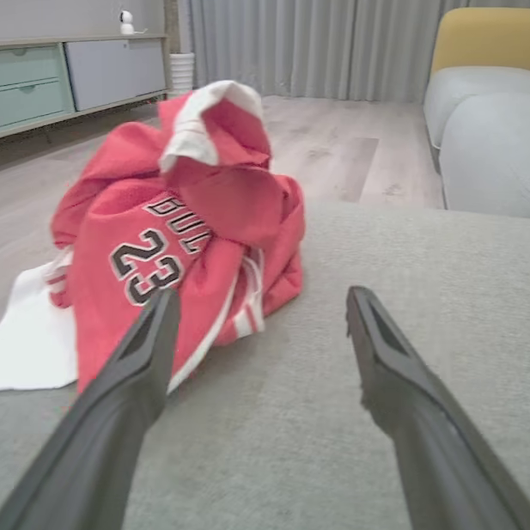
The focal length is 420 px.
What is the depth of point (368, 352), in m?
0.086
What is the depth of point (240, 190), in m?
0.234
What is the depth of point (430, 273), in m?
0.313
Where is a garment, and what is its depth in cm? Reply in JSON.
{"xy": [179, 216], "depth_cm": 22.7}
